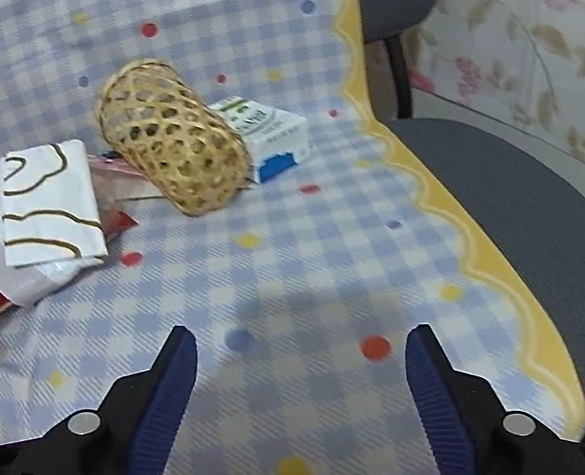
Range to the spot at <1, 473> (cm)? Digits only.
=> 6.3
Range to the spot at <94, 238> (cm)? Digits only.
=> 27.2
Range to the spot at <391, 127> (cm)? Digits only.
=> 43.1
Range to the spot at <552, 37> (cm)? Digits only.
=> 39.8
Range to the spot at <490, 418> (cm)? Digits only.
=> 7.8
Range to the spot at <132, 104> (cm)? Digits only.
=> 32.8
